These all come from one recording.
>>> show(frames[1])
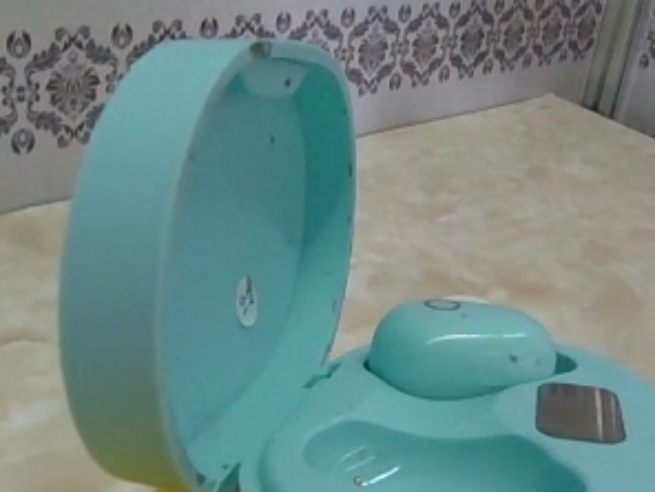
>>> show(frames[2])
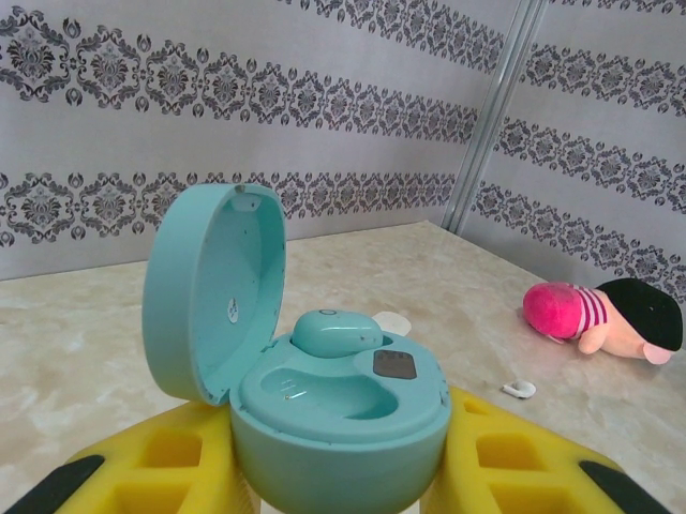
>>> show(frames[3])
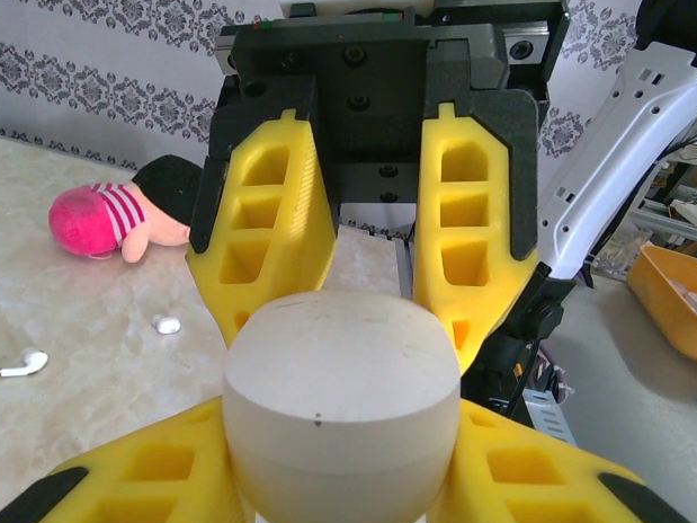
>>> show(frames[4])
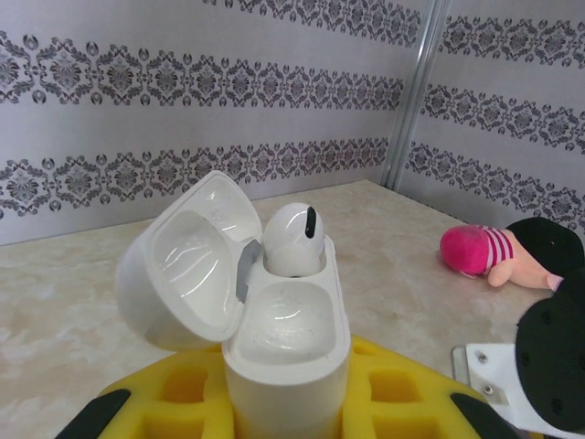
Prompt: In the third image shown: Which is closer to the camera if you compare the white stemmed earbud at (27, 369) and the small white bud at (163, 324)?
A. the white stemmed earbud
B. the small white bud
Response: A

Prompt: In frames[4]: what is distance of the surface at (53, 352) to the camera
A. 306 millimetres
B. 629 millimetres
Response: A

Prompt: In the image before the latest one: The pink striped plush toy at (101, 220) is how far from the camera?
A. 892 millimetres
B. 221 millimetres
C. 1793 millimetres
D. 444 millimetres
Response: D

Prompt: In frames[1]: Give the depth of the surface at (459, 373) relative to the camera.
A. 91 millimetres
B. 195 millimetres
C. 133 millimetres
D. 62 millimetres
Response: A

